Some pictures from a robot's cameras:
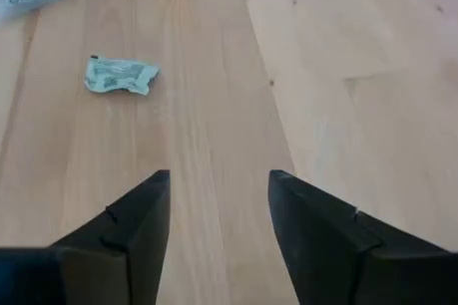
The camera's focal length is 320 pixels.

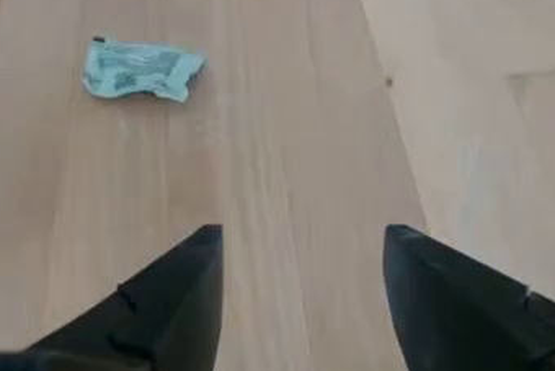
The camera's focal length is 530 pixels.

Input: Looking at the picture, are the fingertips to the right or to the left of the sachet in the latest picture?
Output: right
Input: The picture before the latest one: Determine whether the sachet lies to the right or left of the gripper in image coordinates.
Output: left
